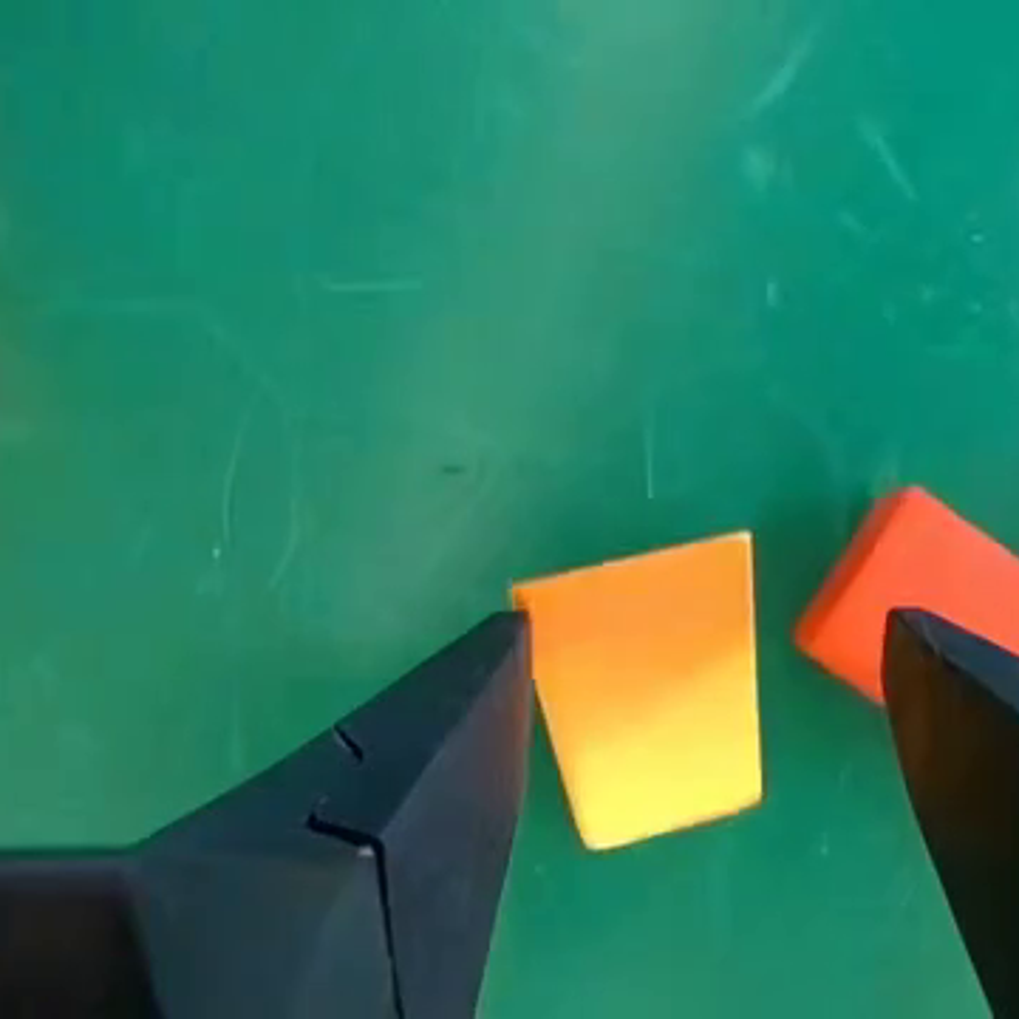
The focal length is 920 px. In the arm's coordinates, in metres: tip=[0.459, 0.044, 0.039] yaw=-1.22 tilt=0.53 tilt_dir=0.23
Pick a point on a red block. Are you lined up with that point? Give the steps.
Red block: at (921, 561)
Going straight down, the gripper lands at: (715, 656)
Gap right in the picture ~ 0.030 m
Gap up in the picture ~ 0.013 m
Picture right, in the arm's axes = (cos(yaw), sin(yaw)) = (cos(-1.22), sin(-1.22)) = (0.344, -0.939)
Picture up, in the arm's axes = (-sin(yaw), cos(yaw)) = (0.939, 0.344)
Move = gap right * picture right + gap up * picture up = 0.030 * (0.344, -0.939) + 0.013 * (0.939, 0.344) = (0.023, -0.024) m
Goal = tip + move = (0.459, 0.044) + (0.023, -0.024) = (0.482, 0.020) m
Length of the move = sqrt(0.023**2 + (-0.024)**2) = 0.033 m
Lined up (within 0.02 m)? 0.033 >= 0.02, so no
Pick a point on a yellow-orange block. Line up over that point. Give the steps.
Yellow-orange block: at (638, 621)
Going straight down, the gripper lands at: (715, 656)
Gap right in the picture ~ -0.010 m
Gap up in the picture ~ 0.004 m
Picture right, in the arm's axes = (cos(yaw), sin(yaw)) = (cos(-1.22), sin(-1.22)) = (0.344, -0.939)
Picture up, in the arm's axes = (-sin(yaw), cos(yaw)) = (0.939, 0.344)
Move = gap right * picture right + gap up * picture up = -0.010 * (0.344, -0.939) + 0.004 * (0.939, 0.344) = (0.000, 0.011) m
Goal = tip + move = (0.459, 0.044) + (0.000, 0.011) = (0.459, 0.055) m
Length of the move = sqrt(0.000**2 + 0.011**2) = 0.011 m
Lined up to begin with (within 0.02 m)? 0.011 < 0.02, so yes
